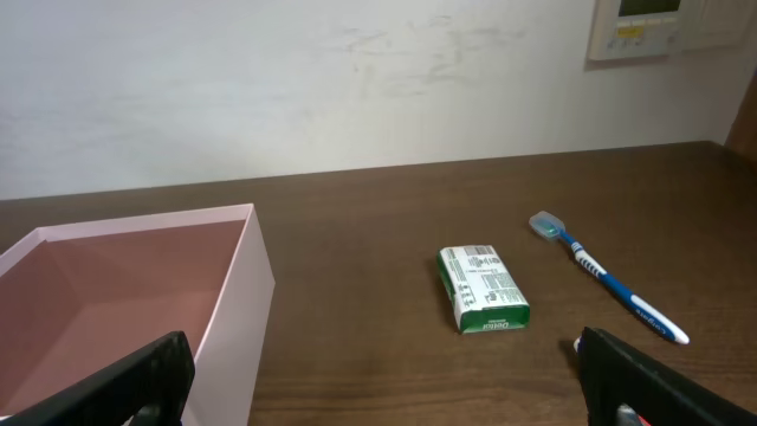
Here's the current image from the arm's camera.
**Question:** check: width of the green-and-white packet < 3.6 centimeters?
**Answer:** No

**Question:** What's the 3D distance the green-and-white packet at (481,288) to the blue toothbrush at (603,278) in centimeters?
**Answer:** Approx. 12.1 centimeters

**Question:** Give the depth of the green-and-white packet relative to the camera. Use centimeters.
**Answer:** Approx. 31.9 centimeters

